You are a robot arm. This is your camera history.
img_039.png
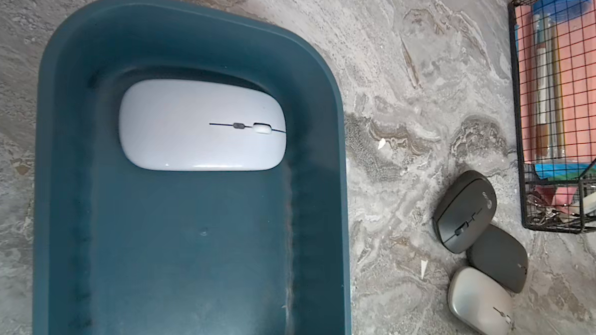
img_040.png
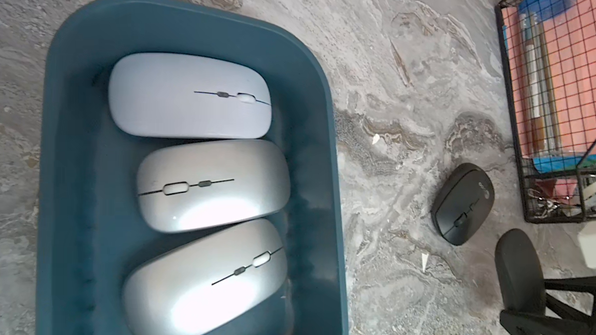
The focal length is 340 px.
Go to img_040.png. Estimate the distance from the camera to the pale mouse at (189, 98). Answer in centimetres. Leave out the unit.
23.7

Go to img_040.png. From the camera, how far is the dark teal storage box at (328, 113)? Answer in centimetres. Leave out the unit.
24.5

